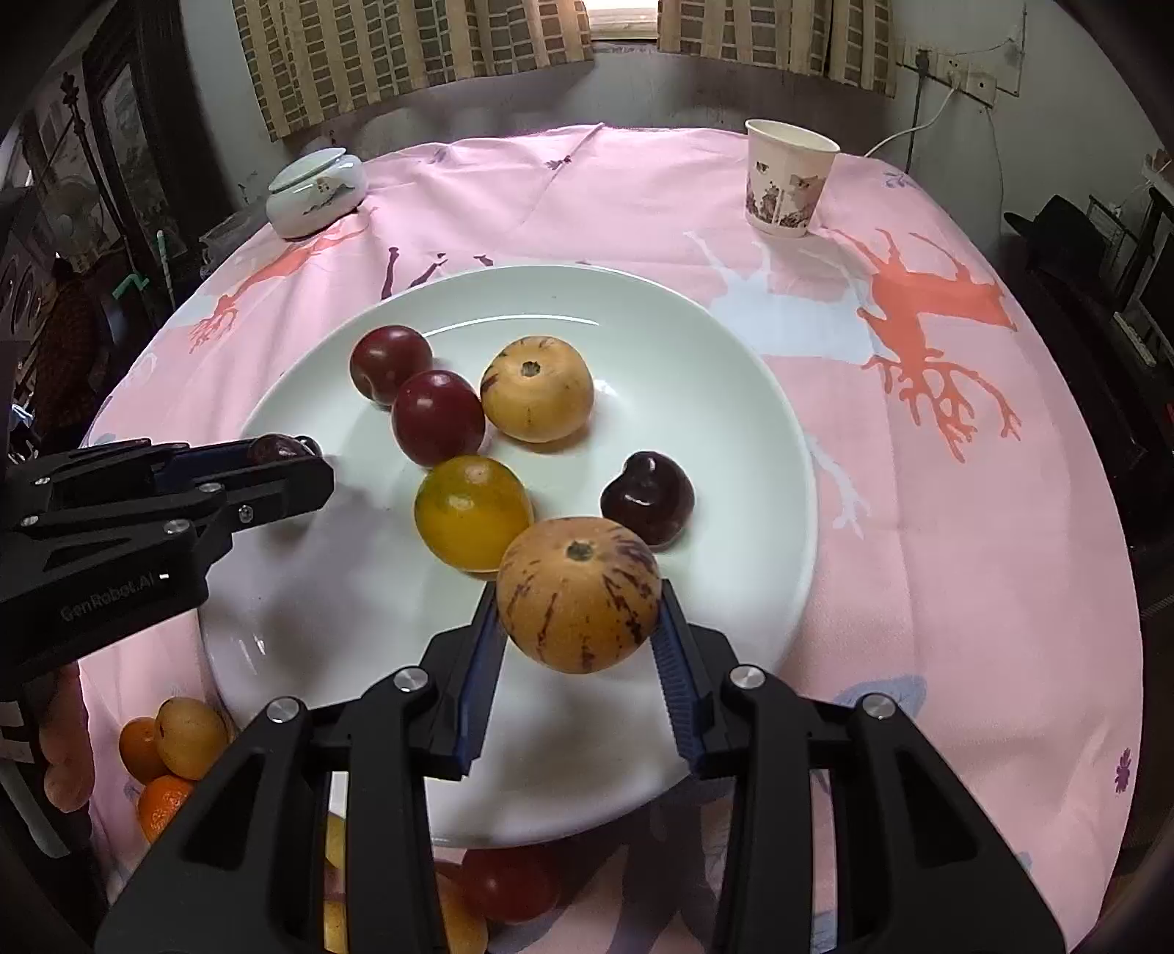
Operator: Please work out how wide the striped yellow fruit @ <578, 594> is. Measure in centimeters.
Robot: It's about 3.9 centimeters across.
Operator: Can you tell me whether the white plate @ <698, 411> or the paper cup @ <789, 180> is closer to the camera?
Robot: The white plate, it seems.
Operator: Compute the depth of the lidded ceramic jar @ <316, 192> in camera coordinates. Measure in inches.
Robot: The camera is 14.6 inches from the lidded ceramic jar @ <316, 192>.
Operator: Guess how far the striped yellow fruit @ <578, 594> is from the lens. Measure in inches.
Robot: The camera is 3.8 inches from the striped yellow fruit @ <578, 594>.
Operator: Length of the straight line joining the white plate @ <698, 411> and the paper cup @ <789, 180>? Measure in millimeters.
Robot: approx 214 millimeters
